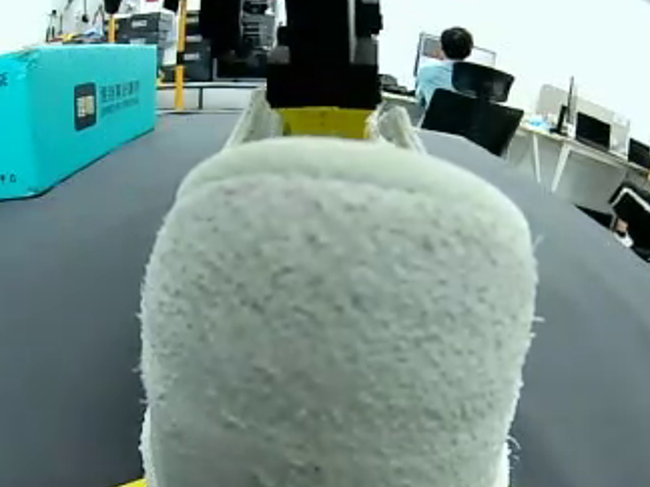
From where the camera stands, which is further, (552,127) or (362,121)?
(552,127)

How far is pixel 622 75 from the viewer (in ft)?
9.750

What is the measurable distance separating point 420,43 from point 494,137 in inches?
55.36

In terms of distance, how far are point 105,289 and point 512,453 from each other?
0.743 ft

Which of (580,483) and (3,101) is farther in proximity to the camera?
(3,101)

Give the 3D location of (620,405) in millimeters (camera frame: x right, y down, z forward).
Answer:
(161, 78, 175)

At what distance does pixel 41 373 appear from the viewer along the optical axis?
0.153 metres

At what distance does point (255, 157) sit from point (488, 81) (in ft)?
6.376

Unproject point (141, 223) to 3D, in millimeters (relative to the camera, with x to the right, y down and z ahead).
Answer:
(-142, -20, 310)

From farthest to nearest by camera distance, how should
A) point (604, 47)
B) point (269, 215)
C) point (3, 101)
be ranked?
1. point (604, 47)
2. point (3, 101)
3. point (269, 215)

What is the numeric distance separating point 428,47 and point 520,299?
3237 millimetres

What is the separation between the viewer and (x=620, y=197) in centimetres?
275.8

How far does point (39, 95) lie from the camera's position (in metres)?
0.336

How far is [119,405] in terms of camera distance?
0.479 feet

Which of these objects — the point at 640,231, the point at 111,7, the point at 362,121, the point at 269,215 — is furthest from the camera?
the point at 640,231

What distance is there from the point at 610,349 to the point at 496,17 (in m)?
3.434

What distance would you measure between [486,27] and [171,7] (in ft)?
7.595

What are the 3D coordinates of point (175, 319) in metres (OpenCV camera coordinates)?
(-0.020, 0.010, 0.053)

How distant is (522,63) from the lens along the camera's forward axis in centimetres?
297.8

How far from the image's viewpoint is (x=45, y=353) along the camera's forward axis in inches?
6.51

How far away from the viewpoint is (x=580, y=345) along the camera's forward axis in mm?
223

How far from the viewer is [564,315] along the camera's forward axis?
25.4cm

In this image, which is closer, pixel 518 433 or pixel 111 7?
pixel 518 433
